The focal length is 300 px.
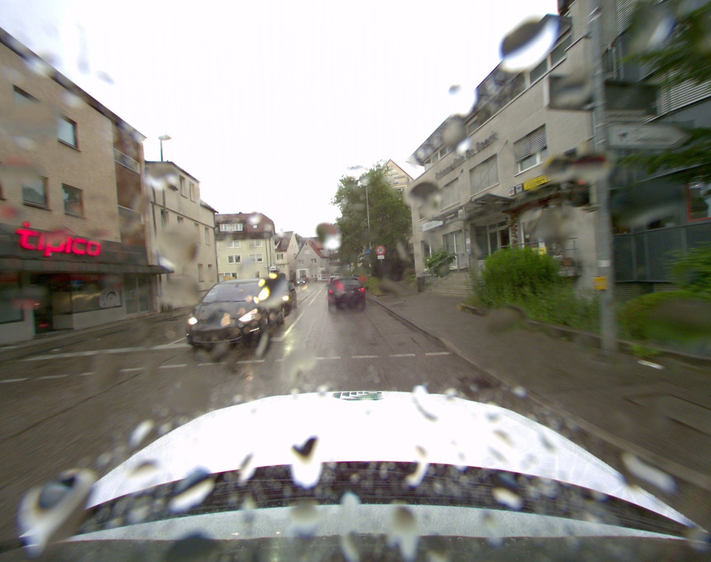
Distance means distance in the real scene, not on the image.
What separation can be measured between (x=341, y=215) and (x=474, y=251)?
2424cm

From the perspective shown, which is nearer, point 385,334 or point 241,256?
point 385,334

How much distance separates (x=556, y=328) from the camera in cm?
600

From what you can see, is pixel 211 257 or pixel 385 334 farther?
pixel 211 257

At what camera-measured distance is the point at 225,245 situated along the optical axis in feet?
175

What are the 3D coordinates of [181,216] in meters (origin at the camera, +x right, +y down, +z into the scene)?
(-11.68, -4.29, 20.26)

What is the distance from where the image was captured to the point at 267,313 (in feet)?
25.6

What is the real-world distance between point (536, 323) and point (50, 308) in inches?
627

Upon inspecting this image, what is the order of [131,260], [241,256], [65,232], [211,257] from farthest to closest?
[241,256] > [211,257] > [131,260] > [65,232]

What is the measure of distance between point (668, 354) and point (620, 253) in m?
8.72

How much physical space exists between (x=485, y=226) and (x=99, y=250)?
18452 mm

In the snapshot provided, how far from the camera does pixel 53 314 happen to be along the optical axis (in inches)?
445

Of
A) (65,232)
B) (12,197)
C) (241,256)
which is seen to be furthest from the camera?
(241,256)

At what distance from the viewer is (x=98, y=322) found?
12.6m

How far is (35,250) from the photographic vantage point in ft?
29.3

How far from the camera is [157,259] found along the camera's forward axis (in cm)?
1697

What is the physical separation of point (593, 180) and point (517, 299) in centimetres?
379

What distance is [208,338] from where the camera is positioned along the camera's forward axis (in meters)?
6.65

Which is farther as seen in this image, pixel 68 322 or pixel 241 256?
pixel 241 256

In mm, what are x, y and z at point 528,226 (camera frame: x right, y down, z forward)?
(7944, -2486, 14028)

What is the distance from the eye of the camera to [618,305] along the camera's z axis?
505 centimetres

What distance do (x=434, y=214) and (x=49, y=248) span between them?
64.9 ft

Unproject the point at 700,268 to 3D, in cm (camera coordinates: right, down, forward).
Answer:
(585, -21, 522)
